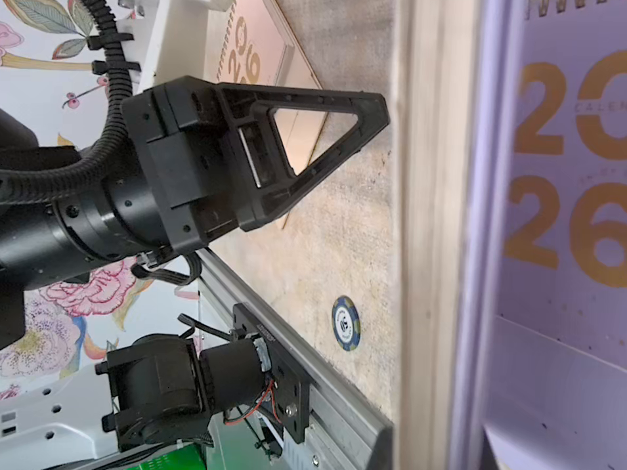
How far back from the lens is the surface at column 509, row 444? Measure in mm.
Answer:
213 mm.
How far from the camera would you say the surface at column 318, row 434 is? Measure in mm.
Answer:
447 mm.
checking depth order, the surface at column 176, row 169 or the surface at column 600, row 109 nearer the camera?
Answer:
The surface at column 600, row 109.
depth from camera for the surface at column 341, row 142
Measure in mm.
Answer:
227 mm.
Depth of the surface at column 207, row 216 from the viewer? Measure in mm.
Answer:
213 mm.
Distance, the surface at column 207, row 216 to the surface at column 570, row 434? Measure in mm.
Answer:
187 mm.
